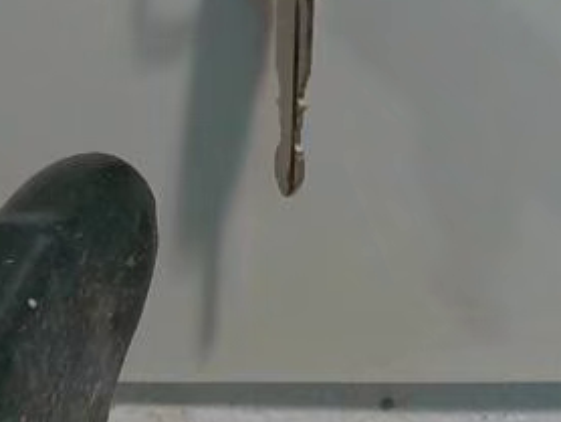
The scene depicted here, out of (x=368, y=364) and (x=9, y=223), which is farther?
(x=368, y=364)

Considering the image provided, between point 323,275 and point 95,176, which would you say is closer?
point 95,176

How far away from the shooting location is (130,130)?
193 millimetres

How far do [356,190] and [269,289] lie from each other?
3.5 cm

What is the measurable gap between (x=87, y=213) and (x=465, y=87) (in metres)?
0.122

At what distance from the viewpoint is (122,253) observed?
9.2 centimetres

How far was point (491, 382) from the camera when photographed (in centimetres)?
22.5

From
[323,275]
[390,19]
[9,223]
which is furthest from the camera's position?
[323,275]

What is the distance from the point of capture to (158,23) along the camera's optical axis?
0.182m

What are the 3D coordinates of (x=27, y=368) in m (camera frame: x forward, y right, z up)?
(0.069, -0.020, -0.012)

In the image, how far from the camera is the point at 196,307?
214 mm

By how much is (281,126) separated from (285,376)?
73 mm

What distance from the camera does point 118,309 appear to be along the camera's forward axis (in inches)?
3.65

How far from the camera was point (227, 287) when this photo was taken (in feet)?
0.693

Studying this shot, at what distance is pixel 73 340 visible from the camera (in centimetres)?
7.9

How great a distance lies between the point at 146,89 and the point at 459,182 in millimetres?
77

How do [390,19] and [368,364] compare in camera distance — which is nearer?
[390,19]

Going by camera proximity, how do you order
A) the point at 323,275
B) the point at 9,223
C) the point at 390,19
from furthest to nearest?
1. the point at 323,275
2. the point at 390,19
3. the point at 9,223

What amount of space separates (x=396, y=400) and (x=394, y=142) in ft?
0.250

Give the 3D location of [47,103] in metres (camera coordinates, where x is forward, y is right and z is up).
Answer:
(0.191, -0.053, 0.025)

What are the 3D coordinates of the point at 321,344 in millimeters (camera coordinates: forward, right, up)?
(219, 11, -34)

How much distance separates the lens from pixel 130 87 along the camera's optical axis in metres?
0.189

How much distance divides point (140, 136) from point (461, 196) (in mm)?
78
